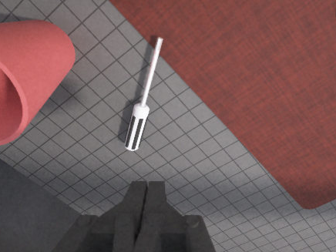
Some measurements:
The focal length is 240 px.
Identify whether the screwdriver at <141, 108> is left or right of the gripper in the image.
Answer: left
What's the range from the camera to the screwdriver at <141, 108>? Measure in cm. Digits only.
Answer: 21.7
